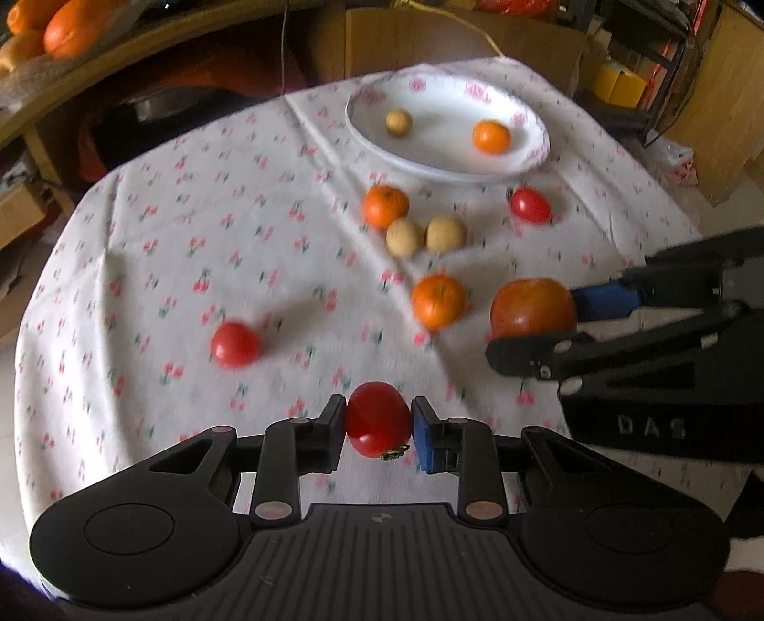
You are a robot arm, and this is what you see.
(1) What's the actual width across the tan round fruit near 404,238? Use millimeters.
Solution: Probably around 23 millimeters.
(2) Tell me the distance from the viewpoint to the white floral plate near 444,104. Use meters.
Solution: That's 0.311 meters.
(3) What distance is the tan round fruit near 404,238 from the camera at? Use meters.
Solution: 0.218 meters.
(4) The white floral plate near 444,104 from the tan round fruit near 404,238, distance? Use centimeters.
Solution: My estimate is 19.9 centimeters.
